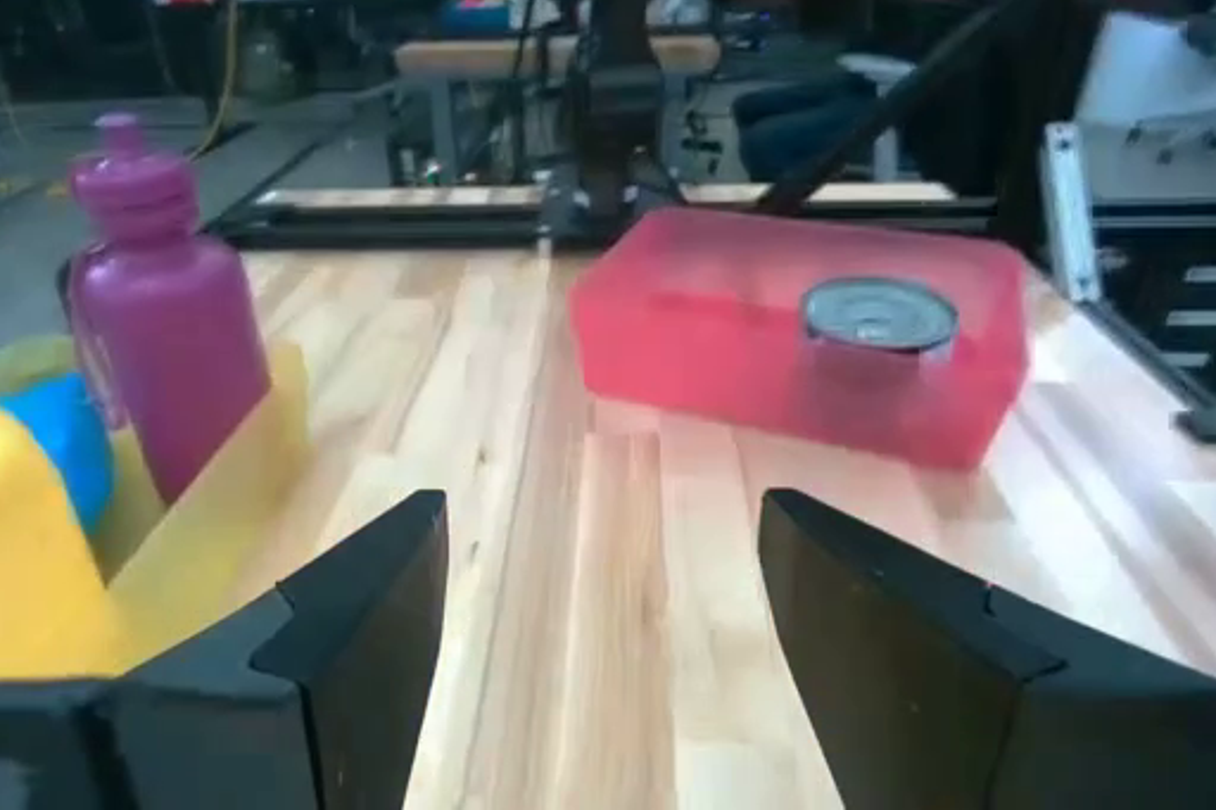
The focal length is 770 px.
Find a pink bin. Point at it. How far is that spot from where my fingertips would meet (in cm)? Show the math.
Where the fingertips would meet: pixel (617, 524), depth ≈ 11.0 cm
Pink bin: pixel (701, 345), depth ≈ 45.1 cm
Ahead = object depth − fingertip depth = 45.1 − 11.0 = 34.1 cm
Right of the fingertips ≈ 8.1 cm
Down from the fingertips ≈ -4.5 cm
Total distance = √(ahead² + right² + down²) = √(34.1² + 8.1² + (-4.5)²) = 35.3 cm
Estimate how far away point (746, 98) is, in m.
2.238
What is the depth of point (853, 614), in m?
0.081
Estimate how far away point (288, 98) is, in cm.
471.8
